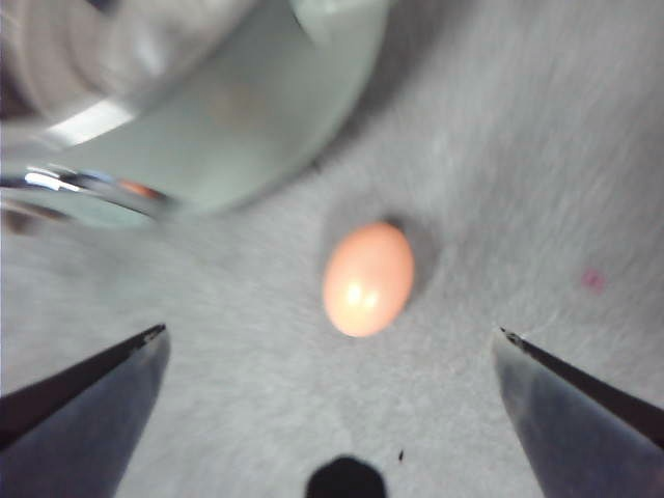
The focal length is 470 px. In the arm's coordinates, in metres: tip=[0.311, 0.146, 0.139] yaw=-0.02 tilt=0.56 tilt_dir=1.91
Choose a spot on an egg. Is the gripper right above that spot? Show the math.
Egg: pixel (368, 278)
Going straight down, the gripper lands at: (382, 330)
Offset right in the picture ~ -0.005 m
Offset up in the picture ~ 0.025 m
Picture right, in the arm's axes = (cos(yaw), sin(yaw)) = (cos(-0.02), sin(-0.02)) = (1.000, -0.020)
Picture up, in the arm's axes = (-sin(yaw), cos(yaw)) = (0.020, 1.000)
Move = offset right * picture right + offset up * picture up = -0.005 * (1.000, -0.020) + 0.025 * (0.020, 1.000) = (-0.005, 0.025) m
New position = tip + move = (0.311, 0.146) + (-0.005, 0.025) = (0.306, 0.171) m
Distance to move = sqrt((-0.005)**2 + 0.025**2) = 0.025 m
Lined up (within 0.02 m)? 0.025 >= 0.02, so no
